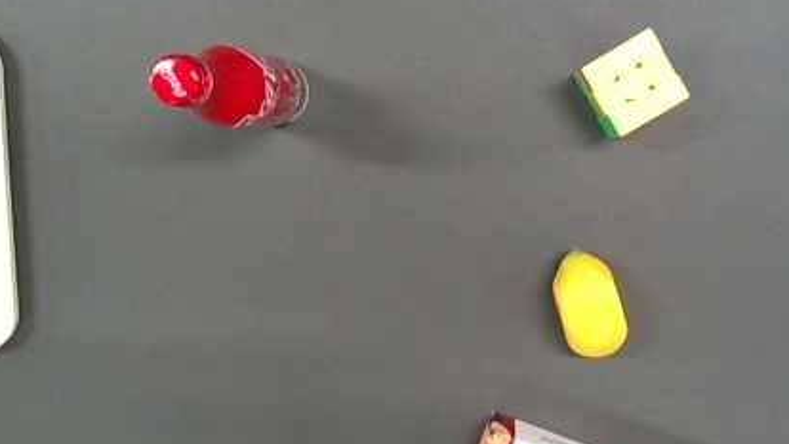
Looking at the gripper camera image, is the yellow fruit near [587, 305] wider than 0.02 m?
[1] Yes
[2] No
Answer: 1
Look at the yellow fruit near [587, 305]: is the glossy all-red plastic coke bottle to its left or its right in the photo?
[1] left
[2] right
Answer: 1
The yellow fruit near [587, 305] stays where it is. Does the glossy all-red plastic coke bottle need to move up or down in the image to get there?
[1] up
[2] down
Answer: 2
